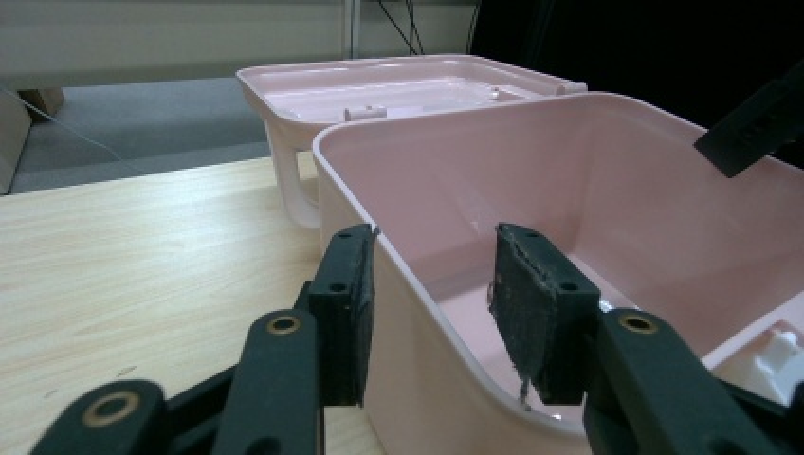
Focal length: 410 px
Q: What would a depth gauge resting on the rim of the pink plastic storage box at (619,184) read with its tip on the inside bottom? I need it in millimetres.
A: 119
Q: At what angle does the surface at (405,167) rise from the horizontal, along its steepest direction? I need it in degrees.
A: 87
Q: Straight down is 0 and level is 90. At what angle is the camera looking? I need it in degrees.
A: 53
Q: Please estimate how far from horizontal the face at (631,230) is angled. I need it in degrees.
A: 88
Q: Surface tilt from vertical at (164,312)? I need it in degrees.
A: 90
